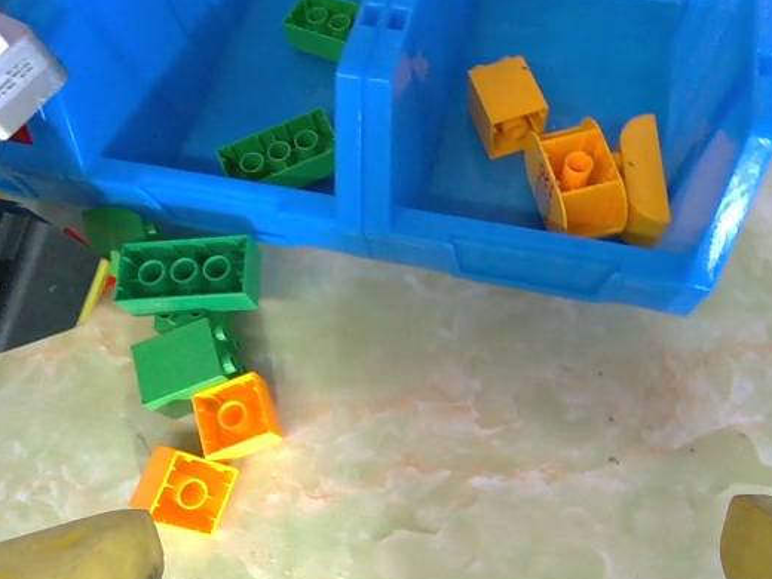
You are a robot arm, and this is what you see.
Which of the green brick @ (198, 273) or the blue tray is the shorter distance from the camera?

The green brick is in front.

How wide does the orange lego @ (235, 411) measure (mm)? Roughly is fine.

That'd be about 35 millimeters.

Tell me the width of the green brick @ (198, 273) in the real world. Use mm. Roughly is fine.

Roughly 35 millimeters.

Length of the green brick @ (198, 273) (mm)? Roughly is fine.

close to 67 millimeters

